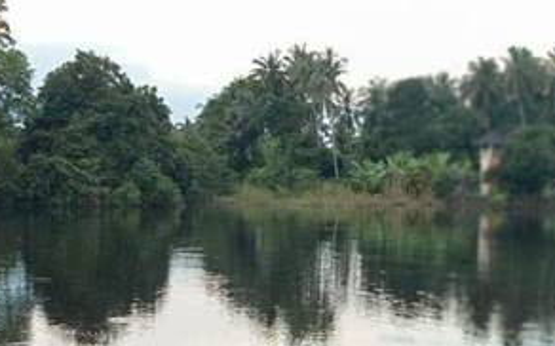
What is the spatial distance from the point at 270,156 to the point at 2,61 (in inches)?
1085

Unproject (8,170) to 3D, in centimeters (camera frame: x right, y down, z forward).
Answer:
(-1450, -15, 5811)

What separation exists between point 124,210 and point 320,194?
56.1ft

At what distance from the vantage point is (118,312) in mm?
23274

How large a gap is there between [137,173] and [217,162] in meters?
12.2

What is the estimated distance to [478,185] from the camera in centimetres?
7119

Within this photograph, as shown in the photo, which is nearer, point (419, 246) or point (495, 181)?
point (419, 246)

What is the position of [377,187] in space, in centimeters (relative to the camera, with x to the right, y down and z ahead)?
(690, 100, 7459)

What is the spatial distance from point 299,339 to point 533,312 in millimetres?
6330

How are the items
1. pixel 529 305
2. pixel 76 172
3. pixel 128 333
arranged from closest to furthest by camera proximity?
pixel 128 333
pixel 529 305
pixel 76 172

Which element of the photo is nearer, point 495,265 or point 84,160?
point 495,265

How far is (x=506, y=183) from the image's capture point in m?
67.2

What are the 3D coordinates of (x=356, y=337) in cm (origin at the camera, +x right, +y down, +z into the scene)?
(152, 317, 2063)

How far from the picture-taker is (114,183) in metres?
66.6

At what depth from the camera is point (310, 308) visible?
24249 mm

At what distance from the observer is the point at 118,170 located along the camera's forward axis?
221 ft

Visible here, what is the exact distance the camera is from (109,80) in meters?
67.7

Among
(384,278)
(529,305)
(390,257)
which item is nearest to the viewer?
(529,305)

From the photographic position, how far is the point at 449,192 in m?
71.9

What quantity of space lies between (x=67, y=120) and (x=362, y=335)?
157ft

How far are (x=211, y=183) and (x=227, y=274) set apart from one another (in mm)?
46565

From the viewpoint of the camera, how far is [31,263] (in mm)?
32268

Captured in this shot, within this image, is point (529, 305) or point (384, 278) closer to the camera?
point (529, 305)
